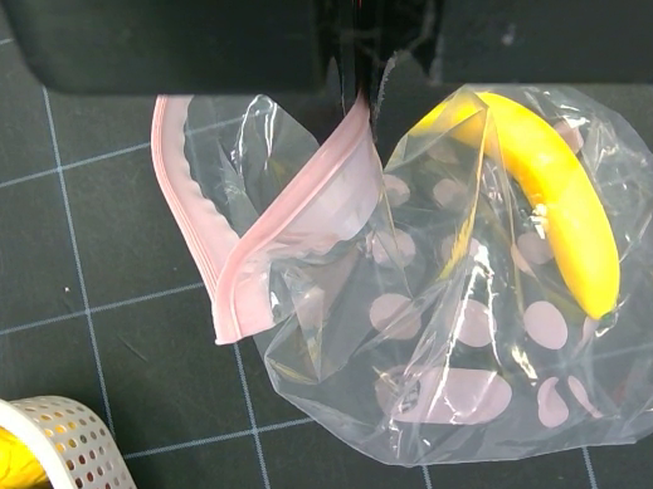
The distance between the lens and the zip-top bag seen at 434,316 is thirty centimetres.
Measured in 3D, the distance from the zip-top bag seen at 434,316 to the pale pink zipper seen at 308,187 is twenty-one centimetres.
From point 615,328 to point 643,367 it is three centimetres.
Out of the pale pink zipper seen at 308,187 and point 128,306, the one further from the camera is point 128,306.
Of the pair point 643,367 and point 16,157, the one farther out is point 16,157.
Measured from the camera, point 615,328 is thirty centimetres away.
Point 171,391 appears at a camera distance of thirty-six centimetres.
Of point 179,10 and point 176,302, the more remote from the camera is point 176,302.
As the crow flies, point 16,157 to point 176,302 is seventeen centimetres.
